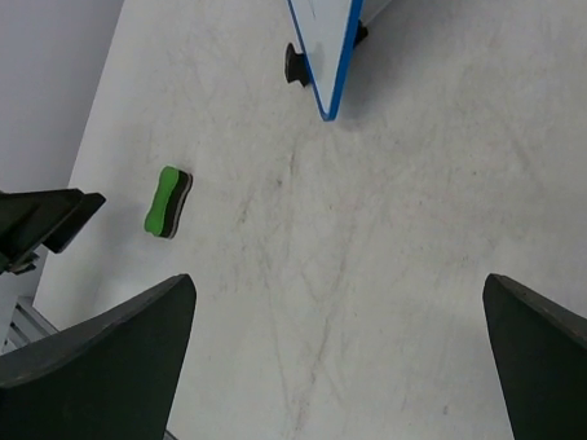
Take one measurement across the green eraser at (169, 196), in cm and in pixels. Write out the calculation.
Real span ≈ 7.0 cm
Endpoints: (157, 236), (179, 169)
Apparent span = sqrt((179 - 157)^2 + (236 - 169)^2) = 71 px
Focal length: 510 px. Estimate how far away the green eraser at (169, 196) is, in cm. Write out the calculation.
Distance from the camera = focal length * real span / apparent span = 510 * 7.0 / 71 = 50.3 cm
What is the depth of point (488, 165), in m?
0.297
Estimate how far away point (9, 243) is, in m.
0.427
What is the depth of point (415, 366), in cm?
30.1
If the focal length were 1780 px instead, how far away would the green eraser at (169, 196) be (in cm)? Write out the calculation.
Distance from the camera = focal length * real span / apparent span = 1780 * 7.0 / 71 = 175.5 cm
